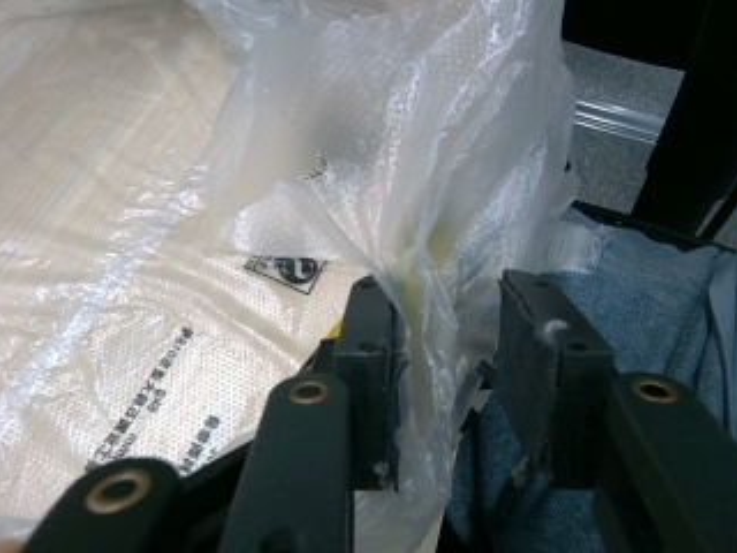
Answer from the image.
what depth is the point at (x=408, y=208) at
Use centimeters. 11.1
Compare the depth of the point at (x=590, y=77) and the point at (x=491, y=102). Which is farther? point at (x=590, y=77)
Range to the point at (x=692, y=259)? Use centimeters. 21.4
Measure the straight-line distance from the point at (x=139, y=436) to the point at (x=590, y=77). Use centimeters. 109.8
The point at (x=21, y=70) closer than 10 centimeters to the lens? No.
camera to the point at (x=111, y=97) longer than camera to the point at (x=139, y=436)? Yes.
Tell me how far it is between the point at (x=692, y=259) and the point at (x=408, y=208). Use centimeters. 17.2
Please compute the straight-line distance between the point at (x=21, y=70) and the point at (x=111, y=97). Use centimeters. 3.6
